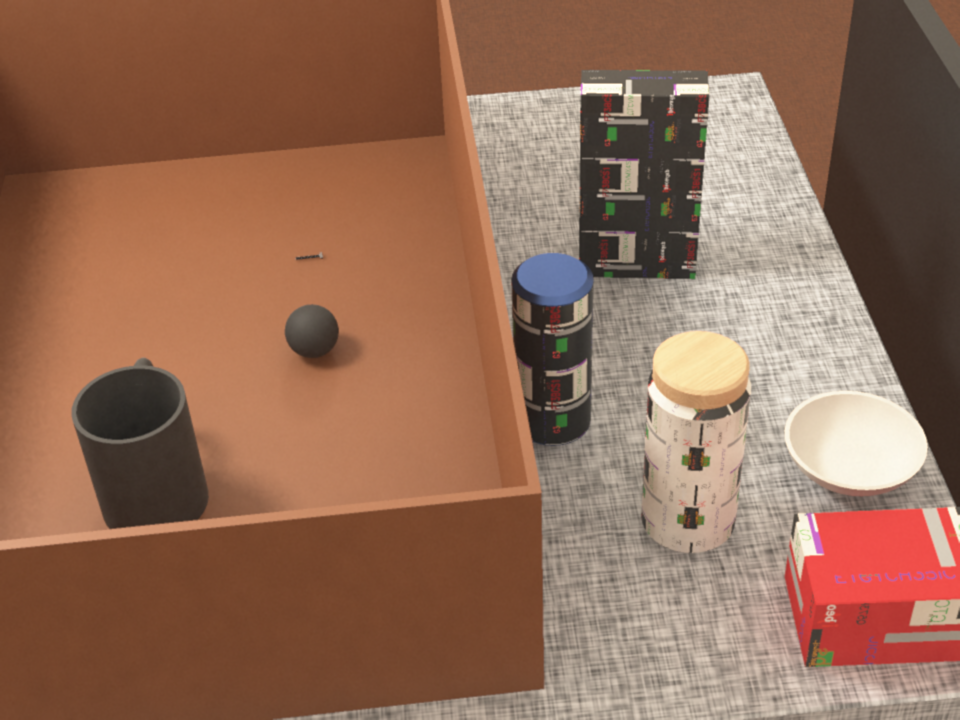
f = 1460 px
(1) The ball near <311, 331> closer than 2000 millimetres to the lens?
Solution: yep
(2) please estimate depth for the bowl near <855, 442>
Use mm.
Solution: 997 millimetres
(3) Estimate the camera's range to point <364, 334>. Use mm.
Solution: 1102 millimetres
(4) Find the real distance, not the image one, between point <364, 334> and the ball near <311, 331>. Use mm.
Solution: 57 millimetres
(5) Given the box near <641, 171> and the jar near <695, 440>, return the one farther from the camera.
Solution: the box
